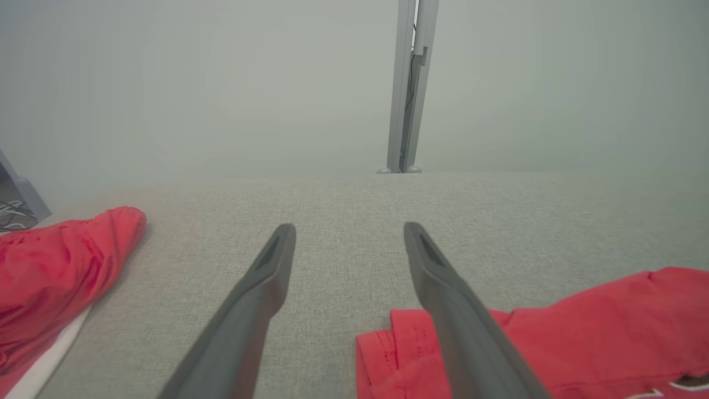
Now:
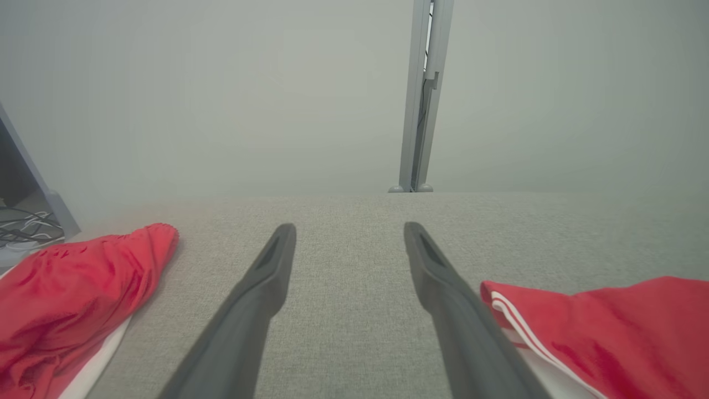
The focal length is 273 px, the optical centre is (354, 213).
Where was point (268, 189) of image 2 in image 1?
[251, 172]
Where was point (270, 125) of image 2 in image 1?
[250, 104]
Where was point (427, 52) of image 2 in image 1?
[416, 25]
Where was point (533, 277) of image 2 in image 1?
[524, 258]
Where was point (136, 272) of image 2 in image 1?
[95, 260]
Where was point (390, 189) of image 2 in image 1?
[377, 171]
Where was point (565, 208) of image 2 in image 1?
[556, 187]
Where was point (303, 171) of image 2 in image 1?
[287, 153]
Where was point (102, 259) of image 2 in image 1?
[59, 245]
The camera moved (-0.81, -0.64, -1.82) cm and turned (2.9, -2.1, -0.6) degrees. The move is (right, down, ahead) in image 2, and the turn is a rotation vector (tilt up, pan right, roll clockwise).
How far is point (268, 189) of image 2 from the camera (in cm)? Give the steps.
Match in image 1: (251, 172)
Lens distortion: small
Corrected for the turn = (251, 172) rotated by (-2.9, 2.1, 0.6) degrees = (263, 185)
Shift in x = 263 - 268 = -5 px, too small to triangulate
Depth ~ 70.4 cm
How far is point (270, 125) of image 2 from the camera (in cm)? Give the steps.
Match in image 1: (250, 104)
Lens distortion: small
Corrected for the turn = (250, 104) rotated by (-2.9, 2.1, 0.6) degrees = (264, 120)
Shift in x = 264 - 270 = -6 px, too small to triangulate
Depth ~ 61.6 cm
